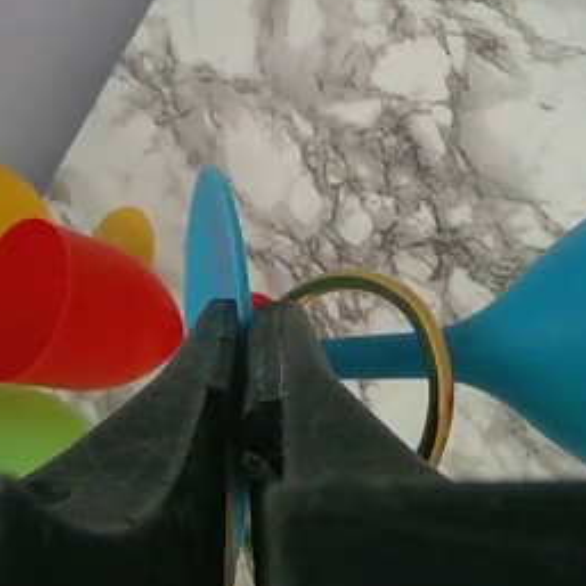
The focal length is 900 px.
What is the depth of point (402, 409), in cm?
47.6
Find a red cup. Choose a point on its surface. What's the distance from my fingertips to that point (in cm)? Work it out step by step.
Where the fingertips would meet: at (252, 315), depth ~ 14.9 cm
Red cup: at (69, 313), depth ~ 41.0 cm
Ahead = object depth - fingertip depth = 41.0 - 14.9 = 26.1 cm
Right of the fingertips ~ -9.6 cm
Down from the fingertips ~ 3.1 cm
Total distance = sqrt(ahead**2 + right**2 + down**2) = sqrt(26.1**2 + (-9.6)**2 + 3.1**2) = 28.0 cm
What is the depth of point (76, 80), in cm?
75.1
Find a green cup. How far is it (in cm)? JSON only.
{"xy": [12, 441], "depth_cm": 44.1}
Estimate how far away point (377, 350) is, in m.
0.177
